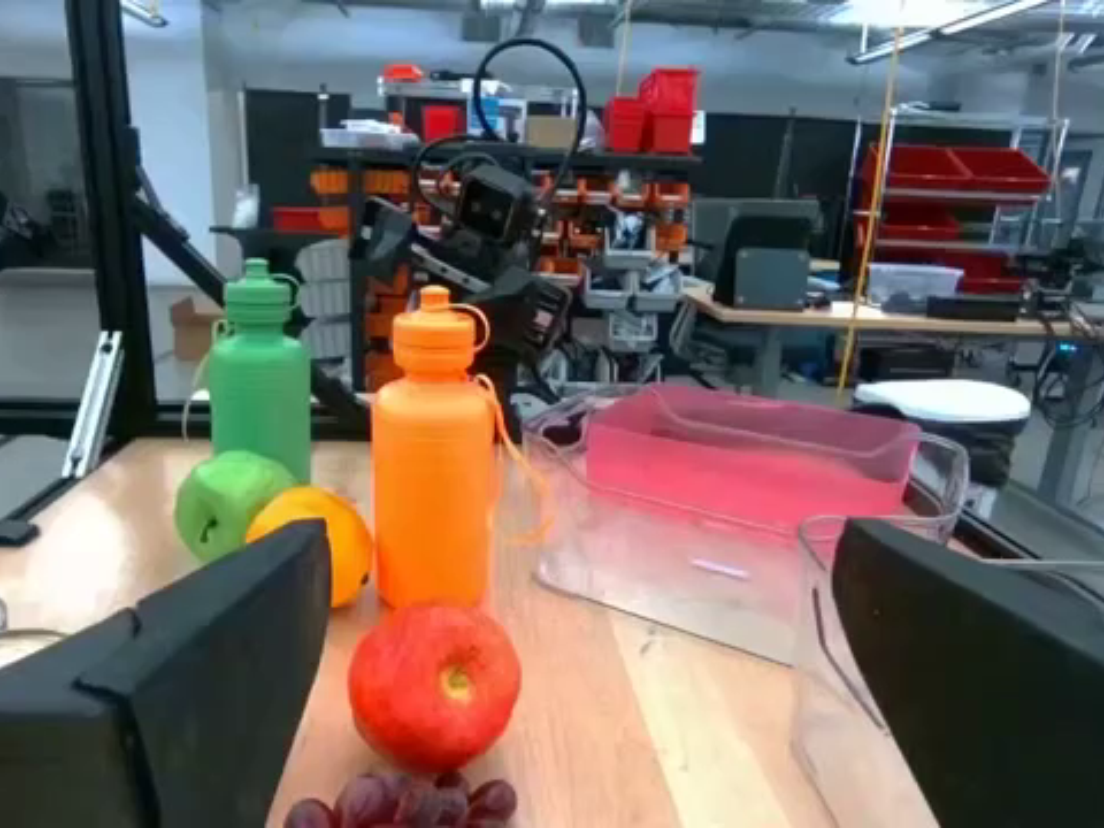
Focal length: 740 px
**Question:** Suppose a coordinate system puts the orange bottle seen at column 435, row 405 at a lower x than the green bottle seen at column 261, row 357. Toward which image side, right or left, does x increase? Return JSON.
**Answer:** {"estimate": "left"}

**Question:** Pulling the green bottle seen at column 261, row 357 to centre it in the picture: is the leading edge its right or left side? Return JSON.
**Answer:** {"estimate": "right"}

**Question:** Viewed upside down, would the green bottle seen at column 261, row 357 look higher in the photo than the red apple? Return JSON.
**Answer:** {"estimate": "no"}

